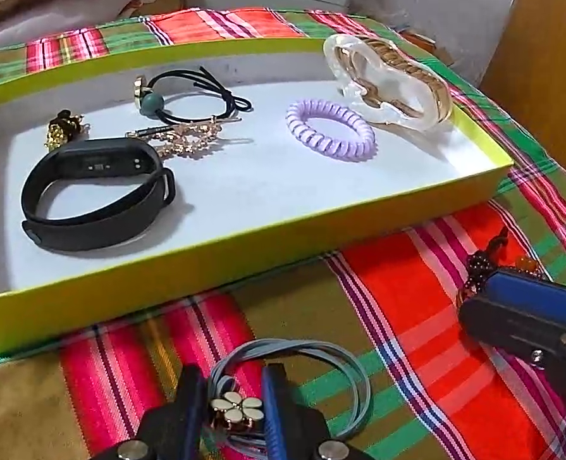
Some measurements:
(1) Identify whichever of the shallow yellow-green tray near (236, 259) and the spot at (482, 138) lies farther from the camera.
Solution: spot at (482, 138)
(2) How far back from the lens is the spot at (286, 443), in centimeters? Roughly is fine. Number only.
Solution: 8
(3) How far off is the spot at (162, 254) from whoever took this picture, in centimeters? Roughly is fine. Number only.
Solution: 11
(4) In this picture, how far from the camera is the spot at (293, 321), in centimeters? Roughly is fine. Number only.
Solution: 14
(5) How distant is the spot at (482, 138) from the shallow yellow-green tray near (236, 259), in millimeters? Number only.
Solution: 183
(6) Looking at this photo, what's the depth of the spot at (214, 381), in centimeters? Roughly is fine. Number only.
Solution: 12
